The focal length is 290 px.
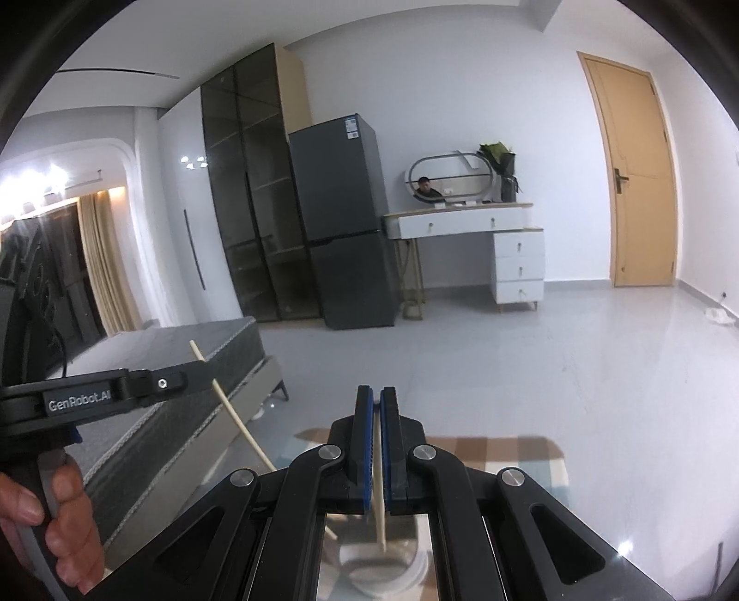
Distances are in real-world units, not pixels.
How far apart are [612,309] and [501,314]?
0.90 metres

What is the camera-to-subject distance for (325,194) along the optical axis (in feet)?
5.36

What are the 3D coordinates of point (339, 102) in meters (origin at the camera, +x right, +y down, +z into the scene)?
(-0.303, -1.776, 1.803)

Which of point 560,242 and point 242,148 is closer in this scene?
point 242,148

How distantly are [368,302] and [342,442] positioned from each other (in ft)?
5.97

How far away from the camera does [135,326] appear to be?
3.09 m

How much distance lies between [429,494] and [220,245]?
8.223 ft

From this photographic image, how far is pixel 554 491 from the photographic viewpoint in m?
0.35

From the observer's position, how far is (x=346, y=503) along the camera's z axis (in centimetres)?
6.6

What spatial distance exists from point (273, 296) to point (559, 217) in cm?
237.6

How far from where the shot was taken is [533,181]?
1753 mm

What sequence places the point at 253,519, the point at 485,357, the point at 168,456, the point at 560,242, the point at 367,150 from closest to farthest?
the point at 253,519 → the point at 168,456 → the point at 485,357 → the point at 367,150 → the point at 560,242

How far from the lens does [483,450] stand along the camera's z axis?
1.601ft

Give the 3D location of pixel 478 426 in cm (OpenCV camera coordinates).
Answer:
(38.8, 40.3, 99.1)

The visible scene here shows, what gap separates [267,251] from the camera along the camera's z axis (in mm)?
1998

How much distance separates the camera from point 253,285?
7.063 ft

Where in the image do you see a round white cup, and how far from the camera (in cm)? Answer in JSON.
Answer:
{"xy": [393, 564], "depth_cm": 23.5}

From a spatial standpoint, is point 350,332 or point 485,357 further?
point 350,332
